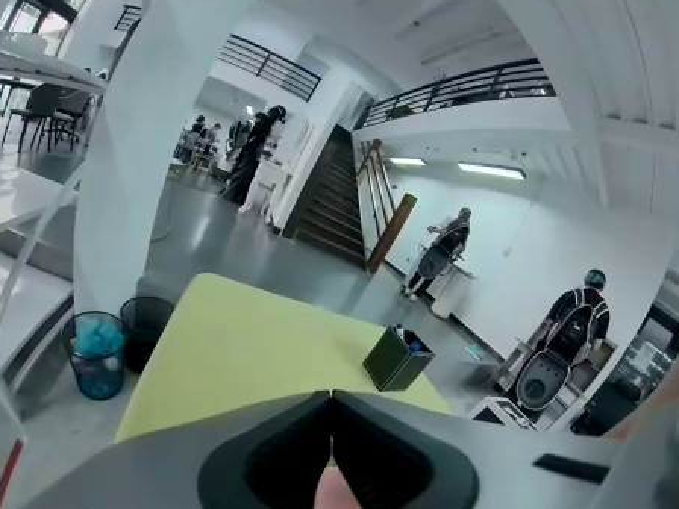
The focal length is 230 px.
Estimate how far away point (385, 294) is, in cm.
271.3
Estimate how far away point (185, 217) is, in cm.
180.3
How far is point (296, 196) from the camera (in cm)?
256.7
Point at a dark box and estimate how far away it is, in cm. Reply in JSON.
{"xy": [399, 358], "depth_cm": 44.0}
